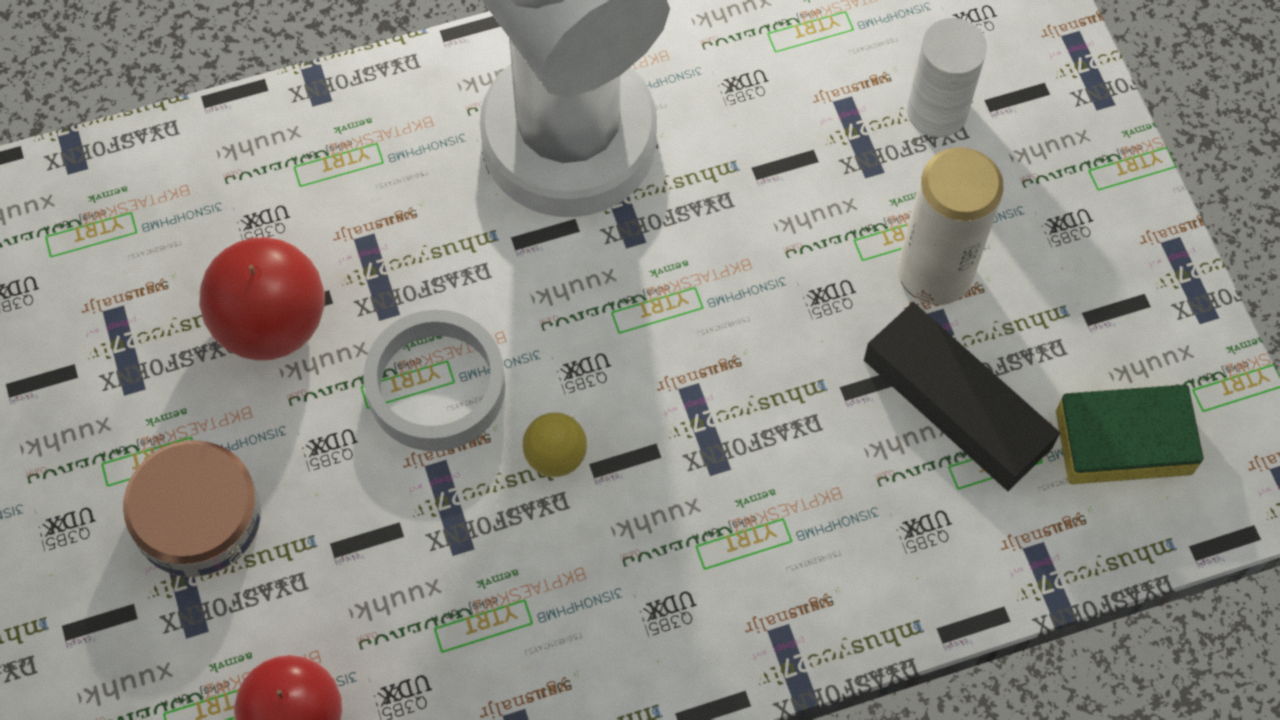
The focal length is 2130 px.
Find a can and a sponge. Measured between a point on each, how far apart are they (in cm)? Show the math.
Can: pixel (192, 508), depth ≈ 137.3 cm
Sponge: pixel (1129, 434), depth ≈ 140.6 cm
Gap in the image plane ≈ 61.3 cm
Depth gap = 140.6 − 137.3 = 3.3 cm
Straight-line distance = √(gap in the image plane² + depth gap²) = √(61.3² + 3.3²) = 61.4 cm
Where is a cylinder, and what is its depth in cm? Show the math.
Location: (946, 77)
Opposite edges: (916, 70), (976, 85)
Size in pixels = √((976 − 916)² + (85 − 70)²) = 62 px
Physical size ≈ 4.3 cm
Depth = focal length × physical size / size in pixels = 2130 × 4.3 / 62 = 147.7 cm
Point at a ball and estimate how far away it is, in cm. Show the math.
Location: (554, 444)
Opposite edges: (532, 422), (577, 467)
Size in pixels = √((577 − 532)² + (467 − 422)²) = 64 px
Physical size ≈ 4.2 cm
Depth = focal length × physical size / size in pixels = 2130 × 4.2 / 64 = 139.8 cm
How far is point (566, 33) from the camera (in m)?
1.286
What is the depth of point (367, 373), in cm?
142.4
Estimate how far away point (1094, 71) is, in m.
1.552
